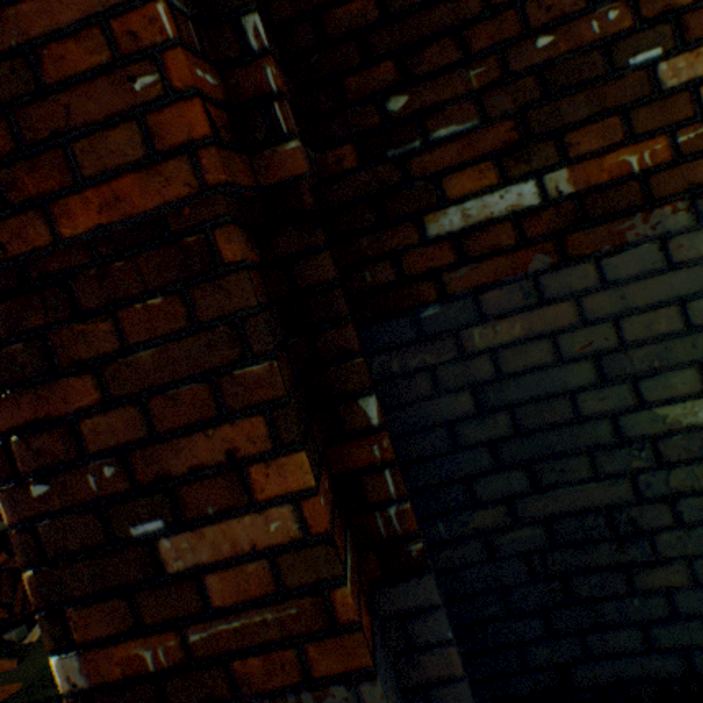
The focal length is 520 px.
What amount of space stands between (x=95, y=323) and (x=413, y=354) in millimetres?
974

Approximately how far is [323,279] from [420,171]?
53 centimetres

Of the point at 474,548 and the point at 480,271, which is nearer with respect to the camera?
the point at 480,271

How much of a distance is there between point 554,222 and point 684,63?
1.66ft

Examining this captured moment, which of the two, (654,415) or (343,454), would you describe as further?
(654,415)

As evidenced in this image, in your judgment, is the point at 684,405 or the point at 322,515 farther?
the point at 684,405

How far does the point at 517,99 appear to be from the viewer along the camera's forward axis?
1.48 metres

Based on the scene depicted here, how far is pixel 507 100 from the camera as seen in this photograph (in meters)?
1.48

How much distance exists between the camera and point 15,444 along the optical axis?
1.06 metres

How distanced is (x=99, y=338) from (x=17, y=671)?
17.2 feet

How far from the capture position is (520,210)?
5.13ft

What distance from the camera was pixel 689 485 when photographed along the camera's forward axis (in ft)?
5.52

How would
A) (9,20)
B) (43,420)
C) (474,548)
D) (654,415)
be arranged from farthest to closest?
(474,548) → (654,415) → (43,420) → (9,20)

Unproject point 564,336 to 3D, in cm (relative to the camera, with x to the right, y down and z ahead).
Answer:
(62, -6, 164)

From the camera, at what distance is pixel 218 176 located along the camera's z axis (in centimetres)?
95

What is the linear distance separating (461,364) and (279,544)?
84cm

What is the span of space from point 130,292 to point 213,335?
191 mm

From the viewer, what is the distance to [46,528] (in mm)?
1086

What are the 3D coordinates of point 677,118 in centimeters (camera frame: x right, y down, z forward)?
(87, -64, 145)

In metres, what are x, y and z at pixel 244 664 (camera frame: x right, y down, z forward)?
(-0.22, 0.63, 1.13)

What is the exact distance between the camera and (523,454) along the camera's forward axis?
5.68 feet

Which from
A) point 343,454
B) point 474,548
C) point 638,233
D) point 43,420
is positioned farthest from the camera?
point 474,548
